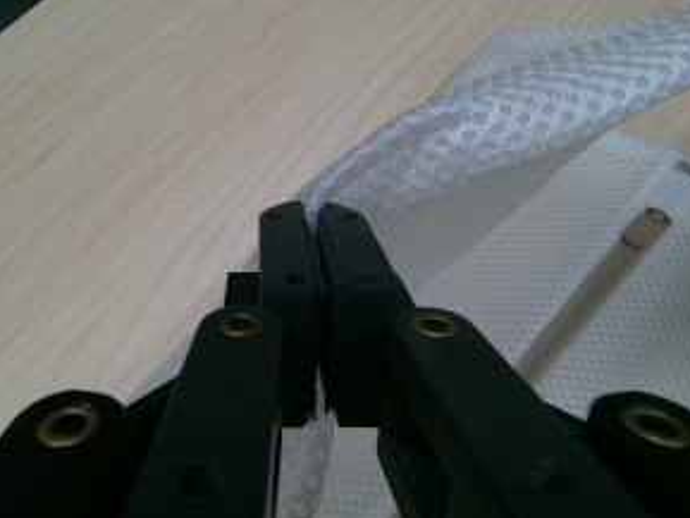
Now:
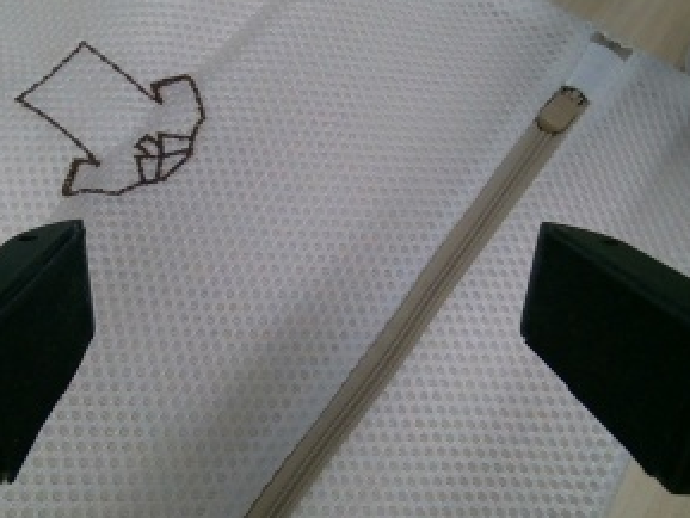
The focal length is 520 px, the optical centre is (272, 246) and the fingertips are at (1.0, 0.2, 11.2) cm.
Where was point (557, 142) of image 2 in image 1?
[640, 256]
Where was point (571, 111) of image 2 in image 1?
[655, 229]
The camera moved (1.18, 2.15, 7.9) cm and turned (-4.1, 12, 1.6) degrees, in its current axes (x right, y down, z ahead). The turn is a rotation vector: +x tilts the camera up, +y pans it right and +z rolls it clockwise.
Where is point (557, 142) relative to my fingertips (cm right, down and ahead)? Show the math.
In image 1: (640, 256)
Lens distortion: small
Corrected for the turn = (640, 256) rotated by (4.1, -12, -1.6) degrees = (496, 212)
Disparity in y = 212 - 142 = 70 px
Pixels from centre = 212 - 246 = -34 px
Depth = (focal length · move down - pixels from centre · move ahead) / disparity = (520 · 2.15 - (-34) · 7.9) / 70 = (1118 - (-268.6)) / 70 = 1386.6 / 70 = 19.8 cm
Right of the camera = (x - centre x) · depth / focal length = (557 - 272) · 19.8 / 520 = 10.9 cm
Down from the camera = (y - centre y) · depth / focal length = (142 - 246) · 19.8 / 520 = -4.0 cm
From the fingertips = (right, down, depth) - fingertips = (10.9, -4.0, 19.8) - (1.0, 0.2, 11.2) = (9.9, -4.2, 8.6) cm
Would the fingertips close on that exact spot? no
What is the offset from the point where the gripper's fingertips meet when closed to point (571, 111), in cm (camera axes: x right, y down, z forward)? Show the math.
In image 1: (655, 229)
Lens distortion: small
Corrected for the turn = (655, 229) rotated by (4.1, -12, -1.6) degrees = (508, 188)
Disparity in y = 188 - 111 = 77 px
Pixels from centre = 188 - 246 = -58 px
Depth = (focal length · move down - pixels from centre · move ahead) / disparity = (520 · 2.15 - (-58) · 7.9) / 77 = (1118 - (-458.2)) / 77 = 1576.2 / 77 = 20.5 cm
Right of the camera = (x - centre x) · depth / focal length = (571 - 272) · 20.5 / 520 = 11.8 cm
Down from the camera = (y - centre y) · depth / focal length = (111 - 246) · 20.5 / 520 = -5.3 cm
From the fingertips = (right, down, depth) - fingertips = (11.8, -5.3, 20.5) - (1.0, 0.2, 11.2) = (10.8, -5.5, 9.3) cm
Would the fingertips close on that exact spot? no
